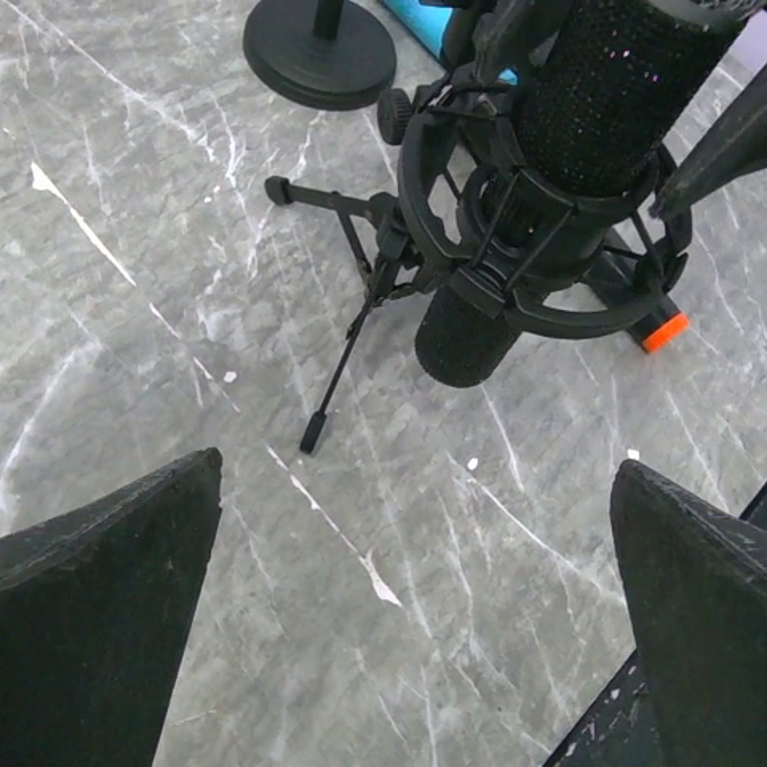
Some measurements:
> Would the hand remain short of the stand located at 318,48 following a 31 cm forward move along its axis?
yes
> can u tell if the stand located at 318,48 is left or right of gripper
left
